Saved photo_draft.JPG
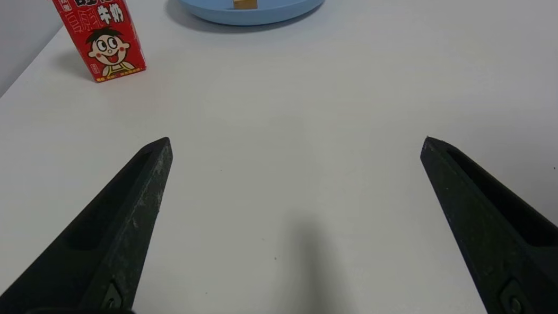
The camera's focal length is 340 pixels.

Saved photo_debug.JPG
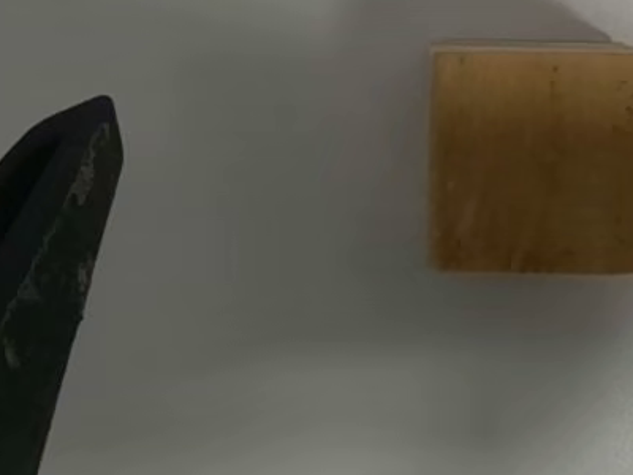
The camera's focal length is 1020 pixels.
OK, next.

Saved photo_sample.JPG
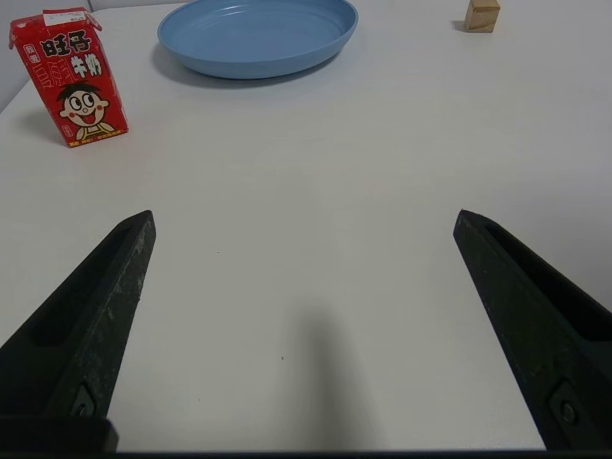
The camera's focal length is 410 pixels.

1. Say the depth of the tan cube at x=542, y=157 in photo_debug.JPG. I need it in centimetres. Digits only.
11.5
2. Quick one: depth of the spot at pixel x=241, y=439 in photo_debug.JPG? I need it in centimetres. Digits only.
15.6
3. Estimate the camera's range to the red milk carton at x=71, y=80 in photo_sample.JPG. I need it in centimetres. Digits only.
27.4
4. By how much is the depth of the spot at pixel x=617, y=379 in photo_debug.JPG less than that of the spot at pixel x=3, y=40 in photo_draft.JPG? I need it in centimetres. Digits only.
17.7
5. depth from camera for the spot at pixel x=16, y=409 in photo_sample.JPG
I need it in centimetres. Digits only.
5.8
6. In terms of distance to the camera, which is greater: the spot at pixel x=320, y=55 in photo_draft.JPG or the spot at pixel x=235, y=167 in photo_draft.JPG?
spot at pixel x=320, y=55 in photo_draft.JPG
